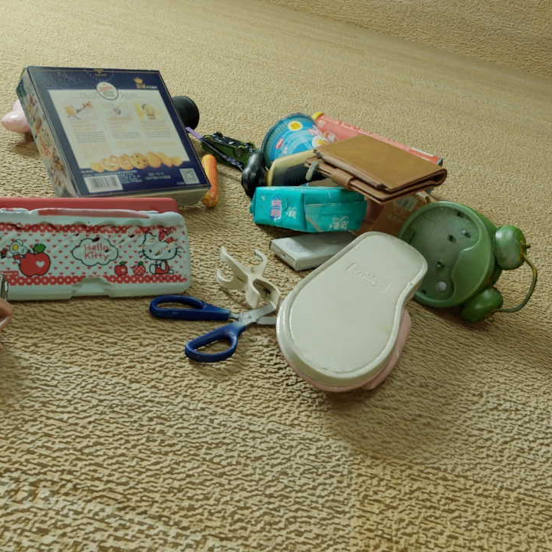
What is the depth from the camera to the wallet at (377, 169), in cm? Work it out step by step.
Opposite edges: (307, 161), (447, 173)
Physical size across the line of sight: about 16.1 cm
Size in pixels = sqrt((447 - 307)^2 + (173 - 161)^2) = 141 px
Focal length: about 700 px
Distance = focal length * physical size / size in pixels = 700 * 16.1 / 141 = 79.9 cm
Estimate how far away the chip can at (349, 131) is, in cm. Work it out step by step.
Opposite edges: (311, 116), (442, 165)
Physical size across the line of sight: about 21.9 cm
Size in pixels = sqrt((442 - 311)^2 + (165 - 116)^2) = 140 px
Distance = focal length * physical size / size in pixels = 700 * 21.9 / 140 = 109.5 cm
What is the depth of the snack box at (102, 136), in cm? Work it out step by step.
Opposite edges: (25, 68), (209, 188)
Physical size across the line of sight: about 25.9 cm
Size in pixels = sqrt((209 - 25)^2 + (188 - 68)^2) = 220 px
Distance = focal length * physical size / size in pixels = 700 * 25.9 / 220 = 82.4 cm
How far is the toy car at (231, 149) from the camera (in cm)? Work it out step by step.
Opposite edges: (198, 138), (248, 160)
Physical size across the line of sight: about 8.0 cm
Size in pixels = sqrt((248 - 198)^2 + (160 - 138)^2) = 55 px
Distance = focal length * physical size / size in pixels = 700 * 8.0 / 55 = 101.8 cm
